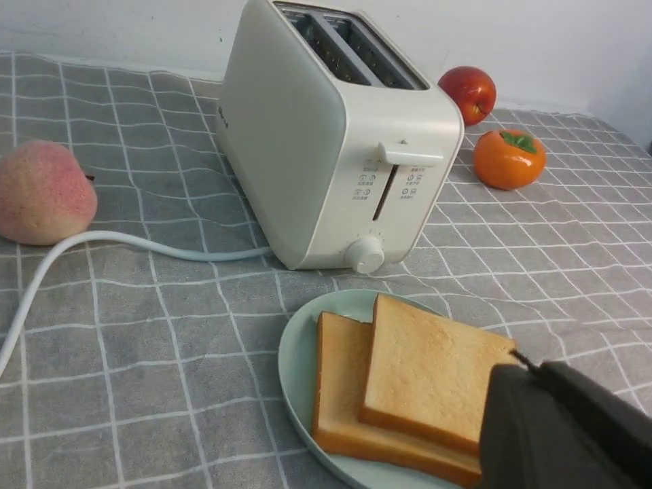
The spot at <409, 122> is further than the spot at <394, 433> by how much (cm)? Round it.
Around 6 cm, I think.

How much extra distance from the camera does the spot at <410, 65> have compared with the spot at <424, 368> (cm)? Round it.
Estimated 9 cm.

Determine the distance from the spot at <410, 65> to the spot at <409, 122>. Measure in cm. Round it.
Close to 9 cm.

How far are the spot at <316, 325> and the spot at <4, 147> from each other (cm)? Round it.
Roughly 30 cm.

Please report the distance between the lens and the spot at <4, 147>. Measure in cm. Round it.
The depth is 50 cm.

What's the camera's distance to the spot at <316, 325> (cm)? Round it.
47 cm, roughly.

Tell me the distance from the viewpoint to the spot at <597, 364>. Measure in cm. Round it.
Roughly 55 cm.

